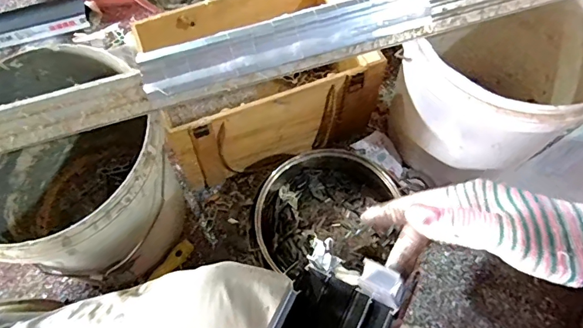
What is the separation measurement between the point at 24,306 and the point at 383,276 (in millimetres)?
581

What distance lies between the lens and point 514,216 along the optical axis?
30.6 cm

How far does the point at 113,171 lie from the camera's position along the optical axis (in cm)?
81.7

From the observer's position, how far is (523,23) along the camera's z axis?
806 millimetres

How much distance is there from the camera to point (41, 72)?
652 mm

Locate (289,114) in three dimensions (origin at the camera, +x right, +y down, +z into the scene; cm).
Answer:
(-0.6, -8.4, 76.3)

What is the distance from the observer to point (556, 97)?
0.80 m

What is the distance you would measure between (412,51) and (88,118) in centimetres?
44.8

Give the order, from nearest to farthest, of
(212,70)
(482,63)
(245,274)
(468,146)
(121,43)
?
(245,274), (212,70), (468,146), (482,63), (121,43)

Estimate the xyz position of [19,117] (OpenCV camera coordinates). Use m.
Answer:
(-0.329, -0.056, 0.516)

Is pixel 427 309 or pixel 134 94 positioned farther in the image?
pixel 427 309

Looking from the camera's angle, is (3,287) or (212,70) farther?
(3,287)

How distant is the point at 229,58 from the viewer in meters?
0.54

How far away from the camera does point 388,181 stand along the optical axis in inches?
29.96

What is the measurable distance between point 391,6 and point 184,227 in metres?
0.53

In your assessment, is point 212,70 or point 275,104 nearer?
point 212,70

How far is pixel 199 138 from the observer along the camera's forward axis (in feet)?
2.27

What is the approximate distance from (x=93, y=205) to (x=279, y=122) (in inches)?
14.97

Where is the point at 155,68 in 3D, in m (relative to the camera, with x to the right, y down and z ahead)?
(-0.161, -0.113, 0.516)

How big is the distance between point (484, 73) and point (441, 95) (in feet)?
1.11

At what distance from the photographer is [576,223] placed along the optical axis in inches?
12.15

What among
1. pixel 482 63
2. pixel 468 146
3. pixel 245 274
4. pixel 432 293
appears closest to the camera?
pixel 245 274

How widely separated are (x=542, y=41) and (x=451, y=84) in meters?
0.30
